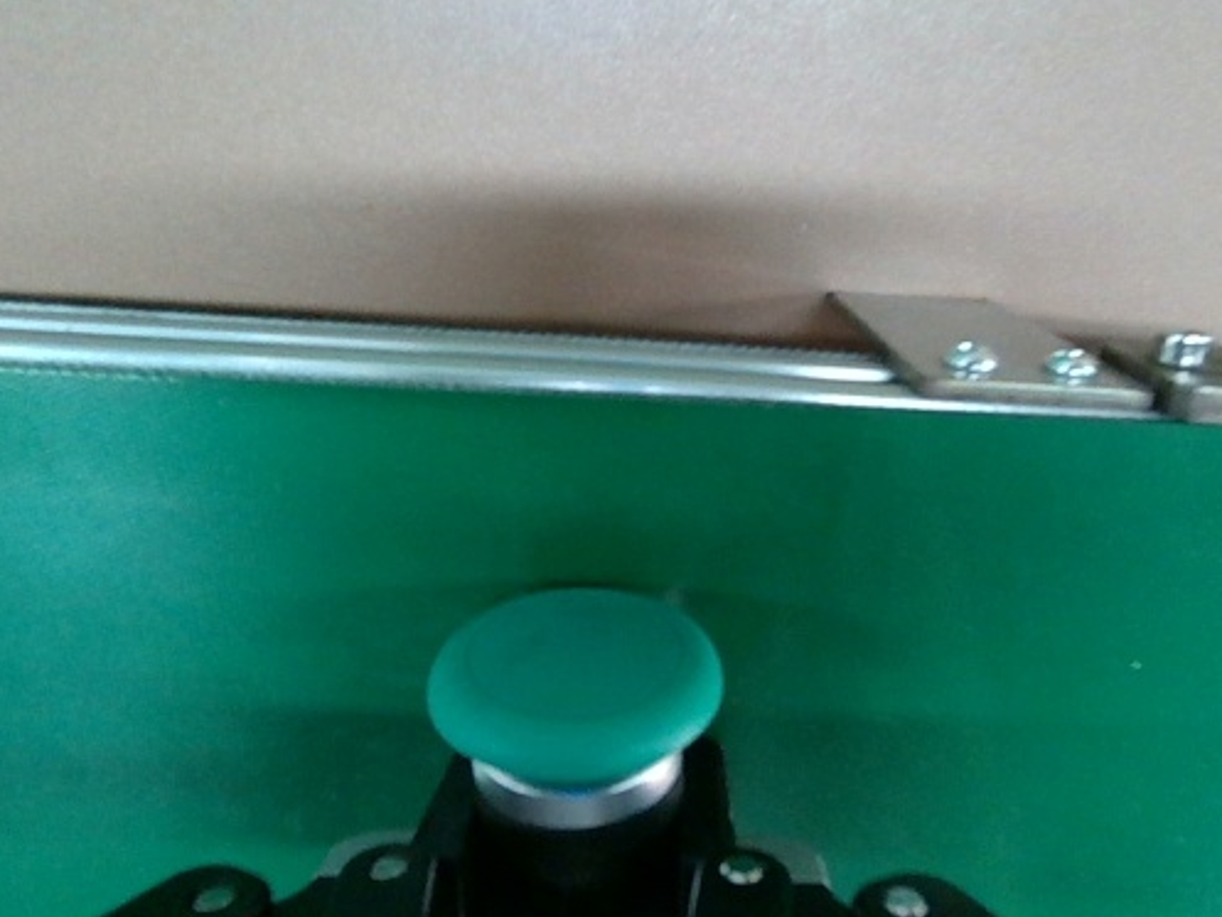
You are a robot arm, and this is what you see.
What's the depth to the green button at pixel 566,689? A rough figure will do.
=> 12 centimetres
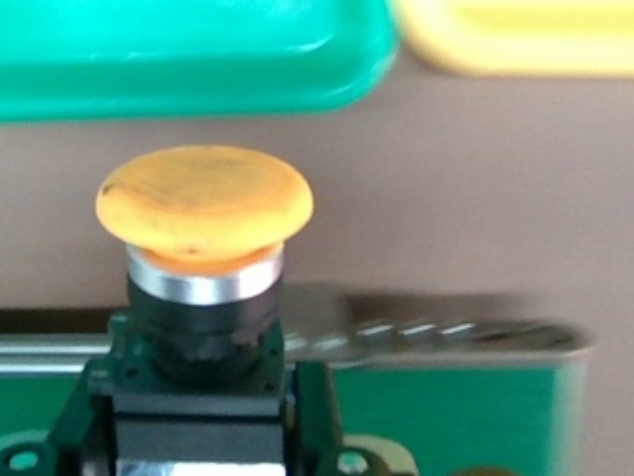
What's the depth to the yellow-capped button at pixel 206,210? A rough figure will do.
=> 13 centimetres
